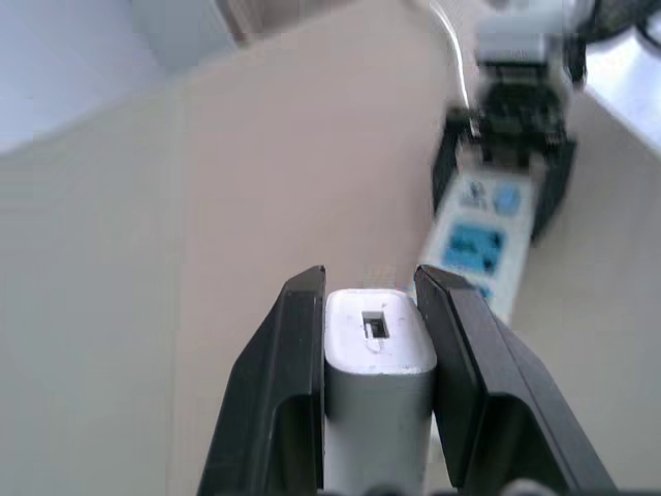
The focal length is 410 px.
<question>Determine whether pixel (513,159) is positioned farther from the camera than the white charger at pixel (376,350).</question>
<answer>Yes.</answer>
